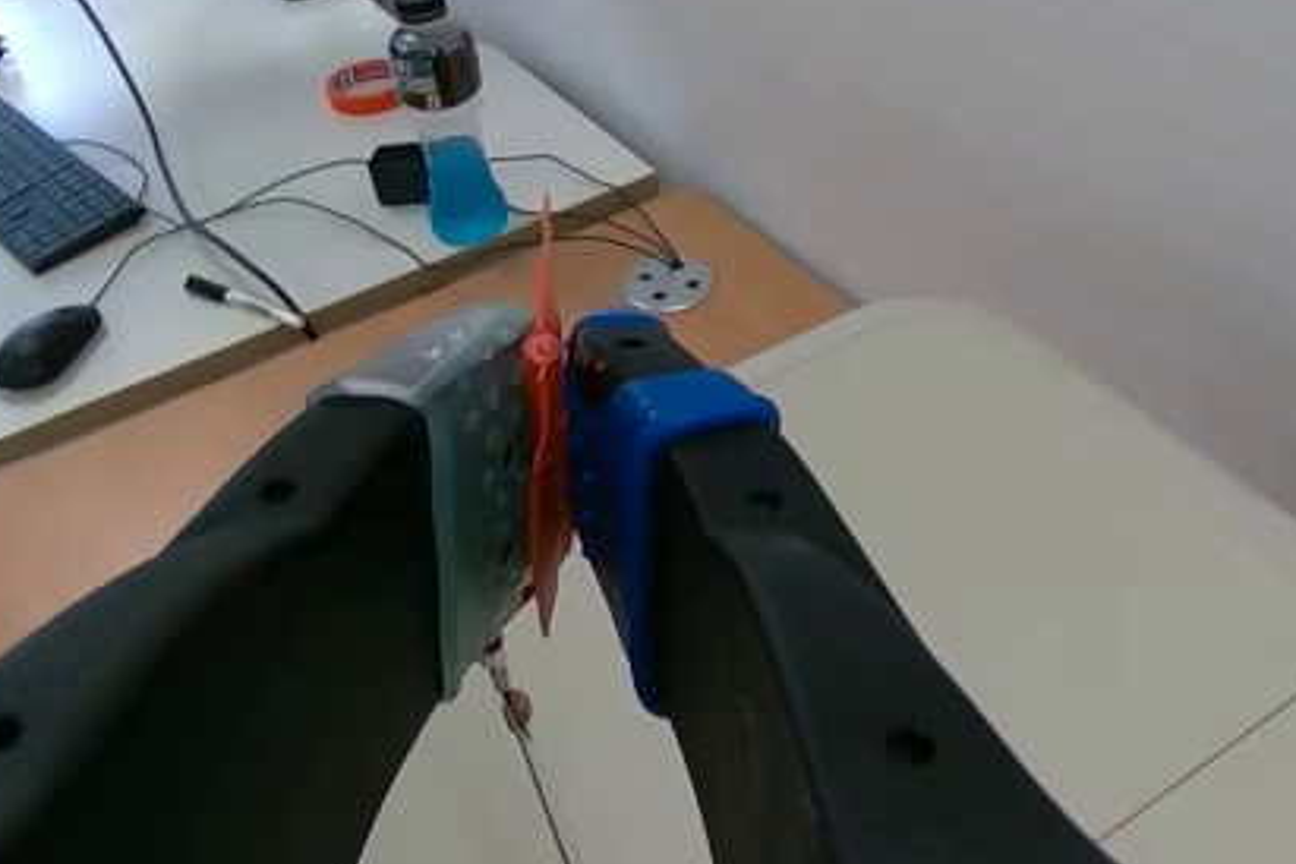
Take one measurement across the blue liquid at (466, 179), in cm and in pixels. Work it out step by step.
Physical span ≈ 9.3 cm
Edges: (463, 136), (471, 243)
Apparent span = sqrt((471 - 463)^2 + (243 - 136)^2) = 107 px
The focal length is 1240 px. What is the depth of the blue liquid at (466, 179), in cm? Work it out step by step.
Distance = focal length * physical span / apparent span = 1240 * 9.3 / 107 = 107.8 cm
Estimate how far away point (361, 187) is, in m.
1.170
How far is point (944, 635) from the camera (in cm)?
46.8
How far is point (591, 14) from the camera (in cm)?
118.7
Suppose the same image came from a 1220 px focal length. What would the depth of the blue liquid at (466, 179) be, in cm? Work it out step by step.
Distance = focal length * physical span / apparent span = 1220 * 9.3 / 107 = 106.0 cm
